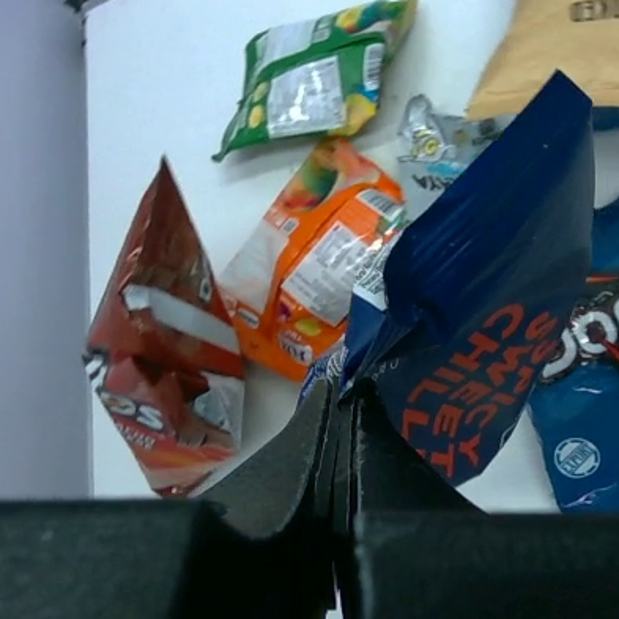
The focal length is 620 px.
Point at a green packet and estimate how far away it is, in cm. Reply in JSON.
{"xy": [314, 71], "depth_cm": 45.2}
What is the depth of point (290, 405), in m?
0.447
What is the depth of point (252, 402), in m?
0.461
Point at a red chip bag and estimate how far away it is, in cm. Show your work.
Pixel: (164, 363)
Edge pixels: (85, 360), (223, 308)
Span in the image = sqrt((223 - 85)**2 + (360 - 308)**2) = 147 px
Actual span ~ 8.3 cm
Depth = focal length * actual span / span in the image = 620 * 8.3 / 147 = 35.0 cm
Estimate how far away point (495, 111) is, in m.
0.318
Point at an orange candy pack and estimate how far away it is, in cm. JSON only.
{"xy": [287, 284], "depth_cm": 42.7}
